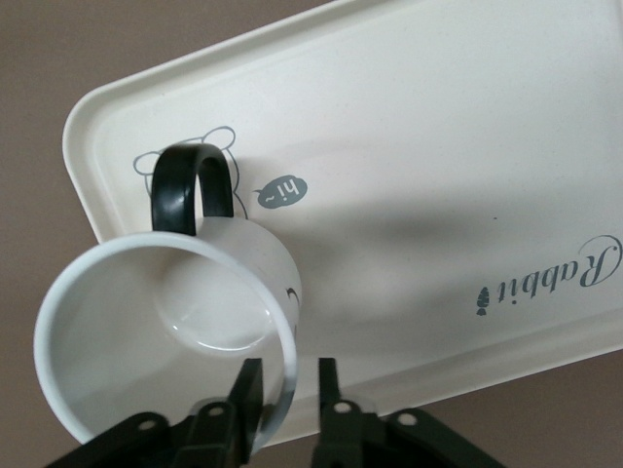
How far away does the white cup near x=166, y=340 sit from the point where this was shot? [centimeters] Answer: 21.4
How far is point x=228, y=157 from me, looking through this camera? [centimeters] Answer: 20.6
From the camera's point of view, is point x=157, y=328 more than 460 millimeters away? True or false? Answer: False.
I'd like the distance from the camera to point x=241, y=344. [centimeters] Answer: 22.2
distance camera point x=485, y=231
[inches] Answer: 8.3
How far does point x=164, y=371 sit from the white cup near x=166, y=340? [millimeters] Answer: 24
